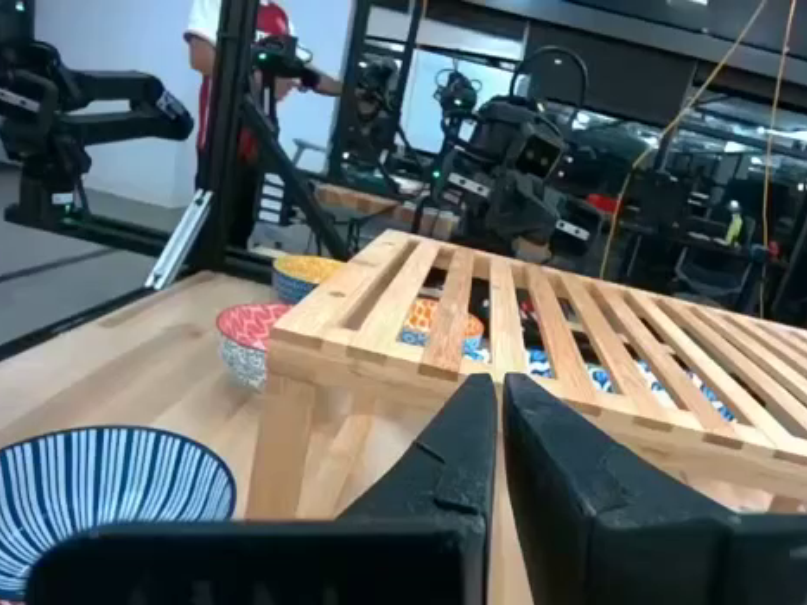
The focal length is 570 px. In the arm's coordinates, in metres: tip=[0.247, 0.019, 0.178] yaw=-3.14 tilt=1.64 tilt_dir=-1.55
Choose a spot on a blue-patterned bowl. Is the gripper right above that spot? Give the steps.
Blue-patterned bowl: at (80, 477)
Where the gripper would land: (464, 551)
Gap right in the image ≈ -0.174 m
Gap up in the image ≈ 0.155 m
Image right, in the arm's axes = (cos(yaw), sin(yaw)) = (cos(-3.14), sin(-3.14)) = (-1.000, -0.002)
Image up, in the arm's axes = (-sin(yaw), cos(yaw)) = (0.002, -1.000)
Move = gap right · image right + gap up · image up = -0.174 · (-1.000, -0.002) + 0.155 · (0.002, -1.000) = (0.174, -0.155) m
Target = tip + move = (0.247, 0.019) + (0.174, -0.155) = (0.421, -0.136) m
Distance to move = √(0.174² + (-0.155)²) = 0.233 m
Lined up (within 0.02 m)? 0.233 ≥ 0.02, so no
